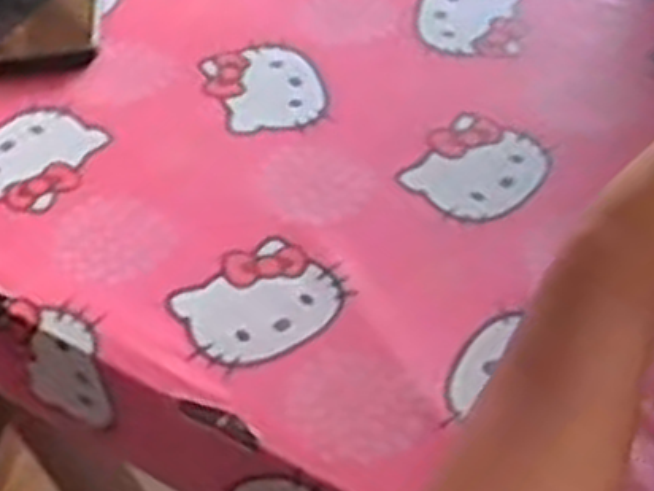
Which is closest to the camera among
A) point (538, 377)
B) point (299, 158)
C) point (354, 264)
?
point (538, 377)

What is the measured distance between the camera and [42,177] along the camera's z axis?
0.71 metres

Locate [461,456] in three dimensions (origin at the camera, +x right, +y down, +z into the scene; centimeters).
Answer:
(4.3, 6.6, 39.2)

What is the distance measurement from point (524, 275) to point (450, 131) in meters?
0.11

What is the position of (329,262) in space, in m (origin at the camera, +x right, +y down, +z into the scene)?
(0.001, 0.009, 0.649)

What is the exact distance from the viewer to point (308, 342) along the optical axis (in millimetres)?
617

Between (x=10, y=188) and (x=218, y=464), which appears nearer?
(x=218, y=464)

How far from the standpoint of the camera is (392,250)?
2.146ft

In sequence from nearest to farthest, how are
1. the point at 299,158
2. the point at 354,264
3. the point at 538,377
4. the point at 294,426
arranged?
1. the point at 538,377
2. the point at 294,426
3. the point at 354,264
4. the point at 299,158

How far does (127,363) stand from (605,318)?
27.0cm

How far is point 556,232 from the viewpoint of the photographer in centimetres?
65.8

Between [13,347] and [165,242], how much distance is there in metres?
0.10

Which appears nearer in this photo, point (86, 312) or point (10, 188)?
point (86, 312)

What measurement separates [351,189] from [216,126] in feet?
0.33

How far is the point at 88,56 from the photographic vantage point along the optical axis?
77.7 centimetres

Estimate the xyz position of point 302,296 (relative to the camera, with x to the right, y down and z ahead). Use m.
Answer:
(-0.013, 0.026, 0.635)

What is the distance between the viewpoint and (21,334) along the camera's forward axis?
2.124 ft

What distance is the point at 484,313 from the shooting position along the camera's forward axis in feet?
2.06

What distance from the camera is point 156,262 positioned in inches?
25.75

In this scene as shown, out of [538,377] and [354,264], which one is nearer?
[538,377]

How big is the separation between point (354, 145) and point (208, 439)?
209mm

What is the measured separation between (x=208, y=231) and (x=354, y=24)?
20.8cm

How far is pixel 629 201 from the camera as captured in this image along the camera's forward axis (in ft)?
1.37
